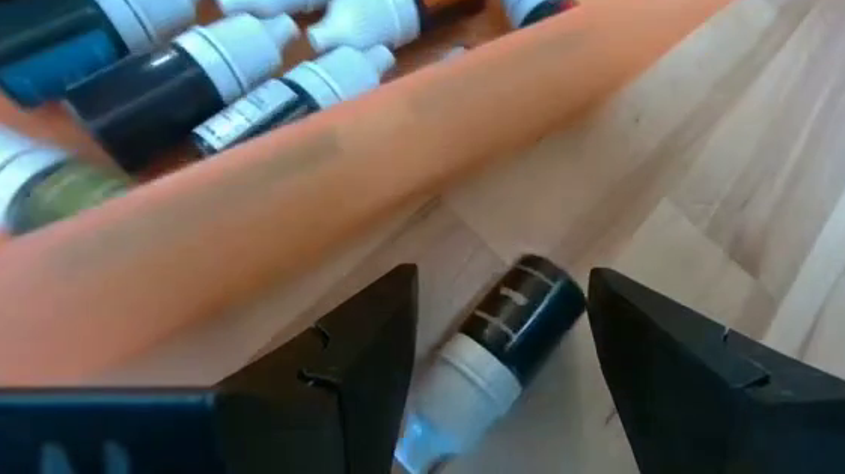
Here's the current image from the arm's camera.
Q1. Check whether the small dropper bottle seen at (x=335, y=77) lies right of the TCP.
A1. No

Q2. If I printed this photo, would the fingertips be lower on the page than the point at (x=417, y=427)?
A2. No.

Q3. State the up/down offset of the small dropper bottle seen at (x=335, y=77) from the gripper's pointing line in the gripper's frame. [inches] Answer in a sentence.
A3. Move 1.8 inches up.

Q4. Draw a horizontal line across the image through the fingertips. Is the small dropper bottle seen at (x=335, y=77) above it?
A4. Yes.

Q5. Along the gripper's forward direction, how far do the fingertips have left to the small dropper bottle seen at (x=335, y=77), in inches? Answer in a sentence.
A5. I'd say 0.4 inches.

